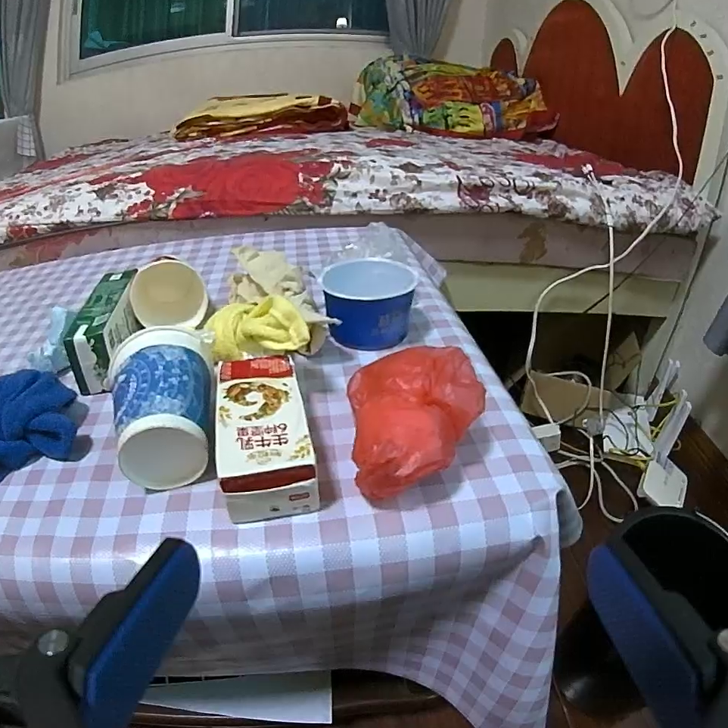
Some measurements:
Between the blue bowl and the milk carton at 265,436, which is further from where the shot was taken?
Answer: The blue bowl.
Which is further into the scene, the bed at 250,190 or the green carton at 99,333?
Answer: The bed.
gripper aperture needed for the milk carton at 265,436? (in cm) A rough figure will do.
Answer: 5 cm.
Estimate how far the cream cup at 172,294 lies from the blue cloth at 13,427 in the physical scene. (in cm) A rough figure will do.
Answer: 19 cm.
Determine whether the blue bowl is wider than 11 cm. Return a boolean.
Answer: False
